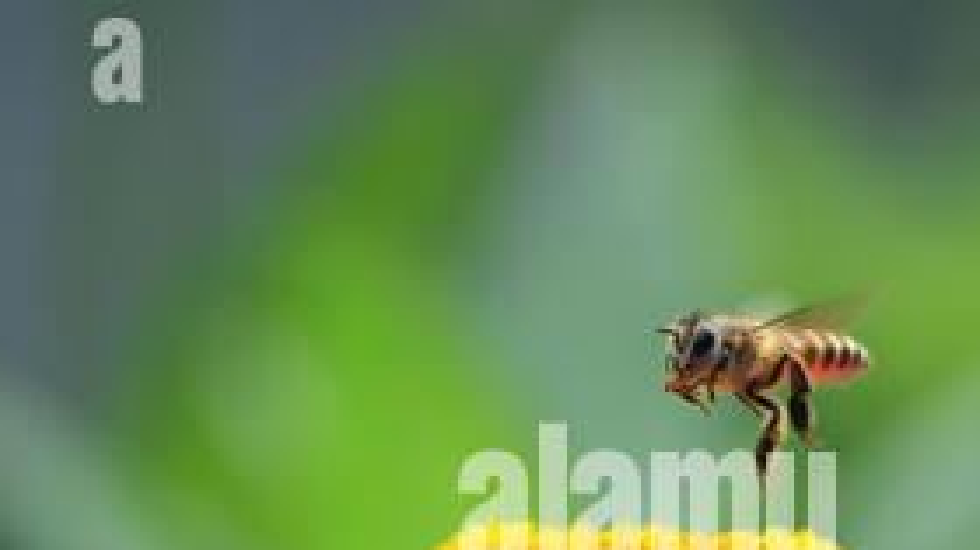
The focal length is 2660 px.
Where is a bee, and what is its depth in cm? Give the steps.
Pixel: (764, 366)
Endpoints: (666, 373), (869, 355)
Apparent span = √((869 − 666)² + (373 − 355)²) = 204 px
Actual span ≈ 1.2 cm
Depth = focal length × actual span ÷ apparent span = 2660 × 1.2 ÷ 204 = 15.6 cm
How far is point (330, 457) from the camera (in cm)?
20.8
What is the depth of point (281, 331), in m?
0.221
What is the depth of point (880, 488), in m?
0.217
